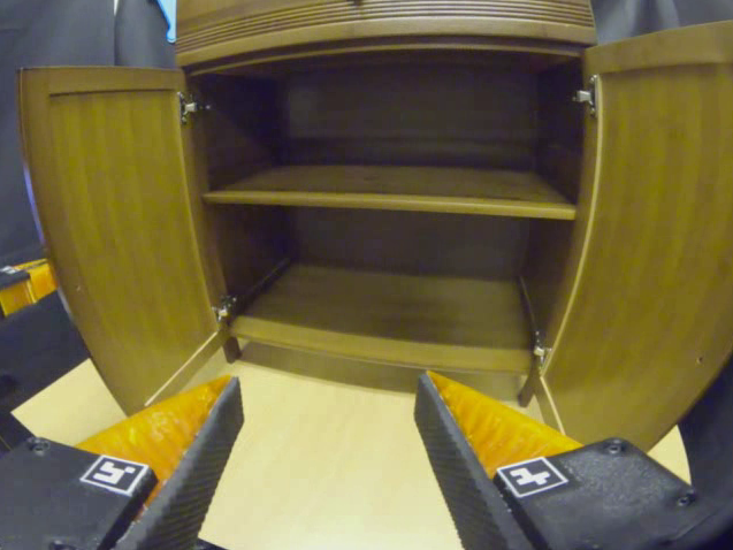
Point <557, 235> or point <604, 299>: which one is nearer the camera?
point <604, 299>
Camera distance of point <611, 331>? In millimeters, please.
330 millimeters
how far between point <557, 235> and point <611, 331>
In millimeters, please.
220 millimeters
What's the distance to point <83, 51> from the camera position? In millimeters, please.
648 millimeters
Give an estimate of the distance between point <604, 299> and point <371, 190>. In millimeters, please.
340 millimeters
